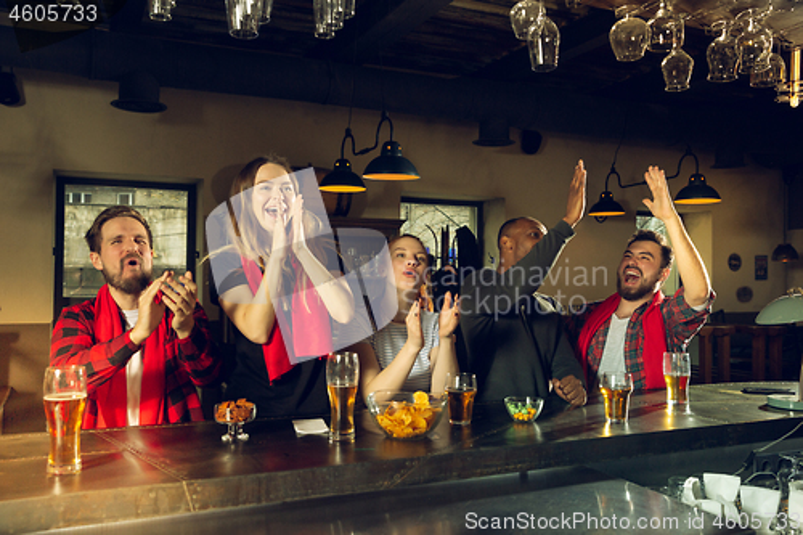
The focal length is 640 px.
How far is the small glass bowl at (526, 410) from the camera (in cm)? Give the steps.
Edges: (503, 402), (544, 402)
True span ≈ 9.8 cm
Span in the image = 544 - 503 = 41 px
Depth = focal length * true span / span in the image = 640 * 9.8 / 41 = 153.0 cm
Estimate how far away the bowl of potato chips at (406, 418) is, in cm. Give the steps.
Edges: (366, 402), (446, 404)
True span ≈ 17.4 cm
Span in the image = sqrt((446 - 366)^2 + (404 - 402)^2) = 80 px
Depth = focal length * true span / span in the image = 640 * 17.4 / 80 = 139.2 cm
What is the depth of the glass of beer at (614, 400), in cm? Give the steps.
Edges: (616, 372), (616, 423)
True span ≈ 12.7 cm
Span in the image = 423 - 372 = 51 px
Depth = focal length * true span / span in the image = 640 * 12.7 / 51 = 159.4 cm
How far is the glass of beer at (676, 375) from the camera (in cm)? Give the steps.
Edges: (676, 352), (676, 404)
True span ≈ 15.1 cm
Span in the image = 404 - 352 = 52 px
Depth = focal length * true span / span in the image = 640 * 15.1 / 52 = 185.8 cm
